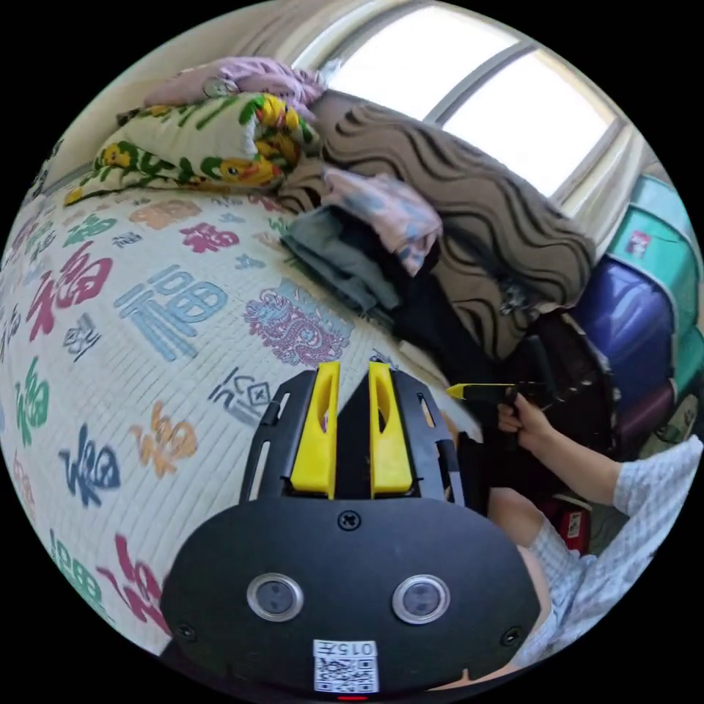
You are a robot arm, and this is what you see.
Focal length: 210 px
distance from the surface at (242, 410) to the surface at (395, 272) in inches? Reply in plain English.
approx 13.4 in
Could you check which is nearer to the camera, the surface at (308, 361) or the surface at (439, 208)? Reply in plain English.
That's the surface at (308, 361).
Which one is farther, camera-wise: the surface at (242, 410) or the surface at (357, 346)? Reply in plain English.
The surface at (357, 346) is further.
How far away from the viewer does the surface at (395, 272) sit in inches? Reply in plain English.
Approximately 14.5 in.
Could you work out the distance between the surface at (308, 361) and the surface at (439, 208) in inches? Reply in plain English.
Approximately 21.0 in.
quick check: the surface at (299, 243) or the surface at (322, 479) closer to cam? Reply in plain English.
The surface at (322, 479), I think.
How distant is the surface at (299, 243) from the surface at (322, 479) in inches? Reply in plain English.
Close to 15.8 in.
